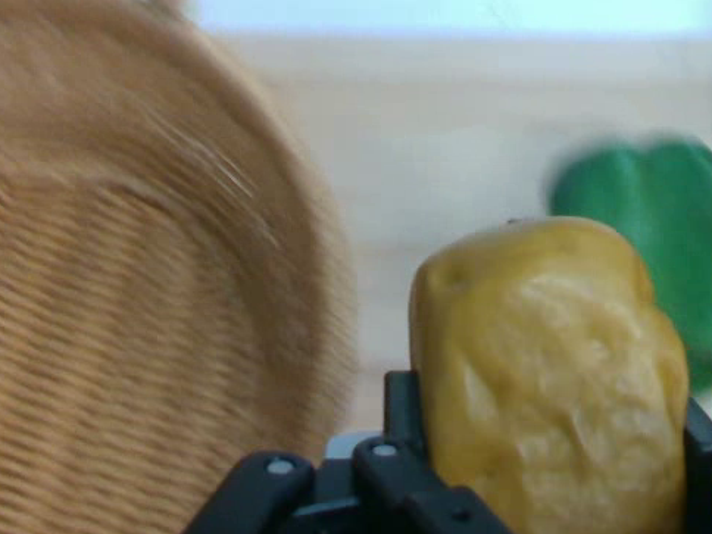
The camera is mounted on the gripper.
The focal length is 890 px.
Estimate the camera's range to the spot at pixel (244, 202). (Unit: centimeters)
Around 32.6 cm

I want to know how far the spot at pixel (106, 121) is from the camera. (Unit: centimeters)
Around 34.5 cm

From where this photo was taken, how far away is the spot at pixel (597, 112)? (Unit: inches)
Around 14.0 in

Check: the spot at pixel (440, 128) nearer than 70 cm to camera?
Yes

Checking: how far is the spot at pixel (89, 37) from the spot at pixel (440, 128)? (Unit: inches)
Around 5.5 in

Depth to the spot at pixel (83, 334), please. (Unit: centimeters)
Around 34.6 cm

